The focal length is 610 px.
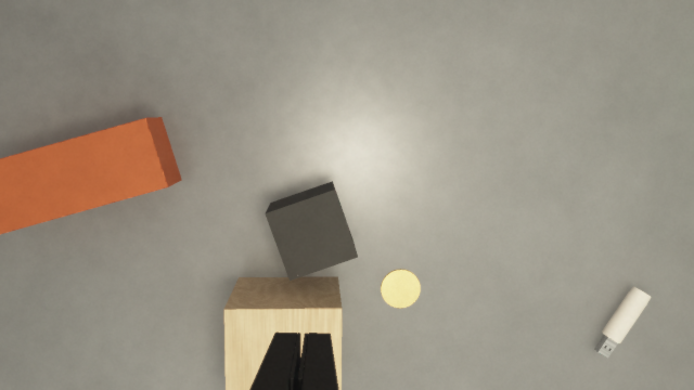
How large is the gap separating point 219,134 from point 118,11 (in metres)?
0.092

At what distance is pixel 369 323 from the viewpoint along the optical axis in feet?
1.290

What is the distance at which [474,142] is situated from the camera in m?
0.380

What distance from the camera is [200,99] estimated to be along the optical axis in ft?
1.209

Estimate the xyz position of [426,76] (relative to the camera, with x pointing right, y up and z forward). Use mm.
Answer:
(49, 73, 373)

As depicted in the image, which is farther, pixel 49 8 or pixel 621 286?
pixel 621 286

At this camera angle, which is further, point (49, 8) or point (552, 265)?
point (552, 265)

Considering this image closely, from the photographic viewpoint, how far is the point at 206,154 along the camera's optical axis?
14.69 inches

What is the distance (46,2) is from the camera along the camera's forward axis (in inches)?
14.04

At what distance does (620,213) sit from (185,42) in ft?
0.958

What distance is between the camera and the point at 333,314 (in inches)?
12.84

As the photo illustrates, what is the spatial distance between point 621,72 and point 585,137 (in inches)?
1.79

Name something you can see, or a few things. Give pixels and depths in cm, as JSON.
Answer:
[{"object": "cube", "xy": [310, 231], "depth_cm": 34.1}, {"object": "plug", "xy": [622, 321], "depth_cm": 38.9}, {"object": "coin", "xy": [400, 288], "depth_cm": 38.9}, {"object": "block", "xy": [86, 173], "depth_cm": 33.6}]

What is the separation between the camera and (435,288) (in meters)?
0.392

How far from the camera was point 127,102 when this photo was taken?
0.367 m

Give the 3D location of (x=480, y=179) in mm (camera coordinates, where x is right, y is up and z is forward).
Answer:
(84, 10, 384)

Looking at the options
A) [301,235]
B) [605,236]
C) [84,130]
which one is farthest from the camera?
[605,236]

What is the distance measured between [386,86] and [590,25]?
0.130m
